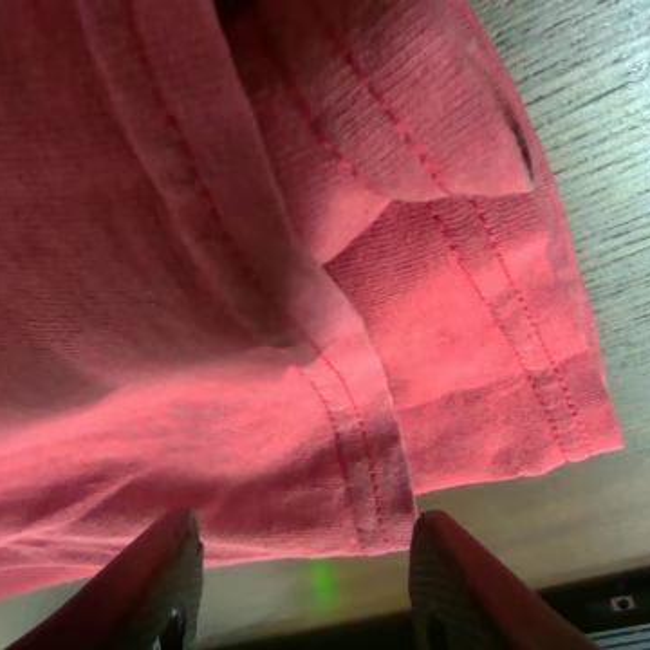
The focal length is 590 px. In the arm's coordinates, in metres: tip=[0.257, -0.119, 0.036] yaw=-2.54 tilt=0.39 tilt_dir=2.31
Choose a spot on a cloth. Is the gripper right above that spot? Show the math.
Cloth: at (455, 343)
Where the gripper would land: (296, 378)
Gap right in the picture ≈ 0.033 m
Gap up in the picture ≈ 0.000 m
Picture right, in the arm's axes = (cos(yaw), sin(yaw)) = (cos(-2.54), sin(-2.54)) = (-0.824, -0.566)
Picture up, in the arm's axes = (-sin(yaw), cos(yaw)) = (0.566, -0.824)
Move = gap right × picture right + gap up × picture up = 0.033 × (-0.824, -0.566) + 0.000 × (0.566, -0.824) = (-0.027, -0.019) m
New position = tip + move = (0.257, -0.119) + (-0.027, -0.019) = (0.230, -0.138) m
Length of the move = √((-0.027)² + (-0.019)²) = 0.033 m
Lined up (within 0.02 m)? 0.033 ≥ 0.02, so no
